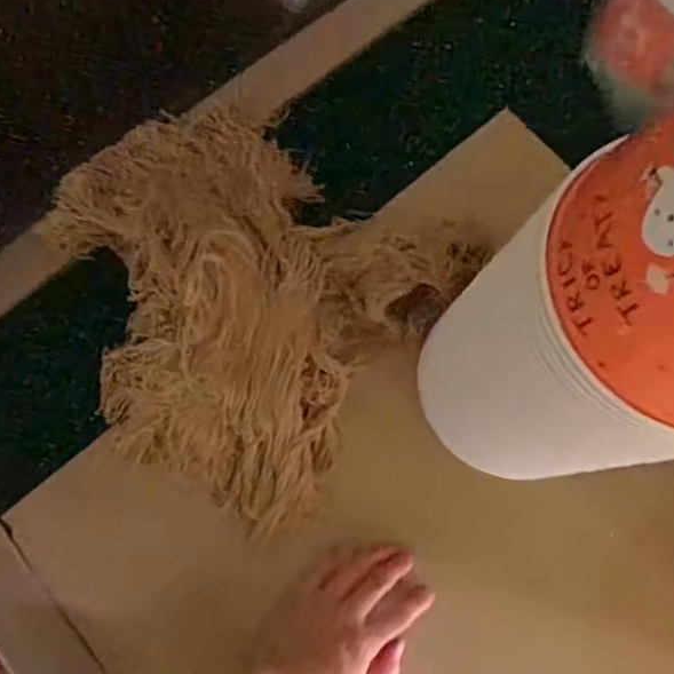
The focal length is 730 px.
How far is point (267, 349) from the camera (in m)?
0.574
